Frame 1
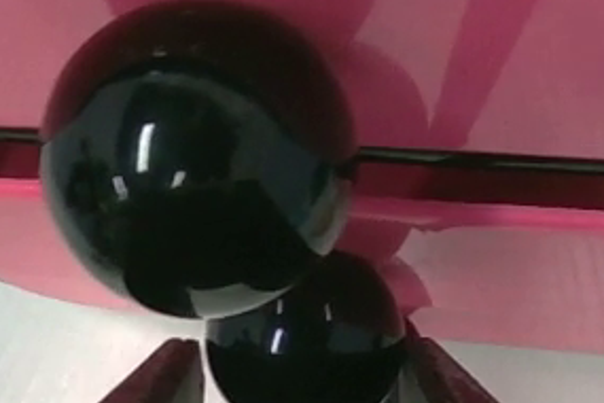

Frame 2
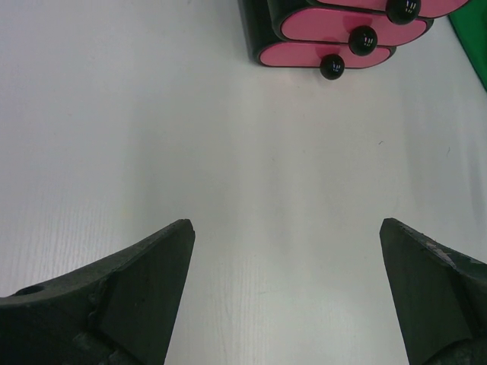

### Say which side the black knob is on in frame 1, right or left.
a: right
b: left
b: left

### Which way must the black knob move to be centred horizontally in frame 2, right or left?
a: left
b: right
a: left

